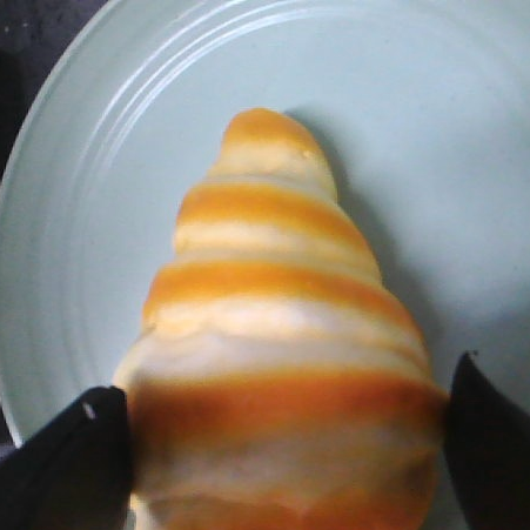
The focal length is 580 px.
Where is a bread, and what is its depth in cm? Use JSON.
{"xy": [283, 388], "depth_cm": 10.9}
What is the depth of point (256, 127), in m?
0.16
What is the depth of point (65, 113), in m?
0.20
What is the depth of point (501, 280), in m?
0.15
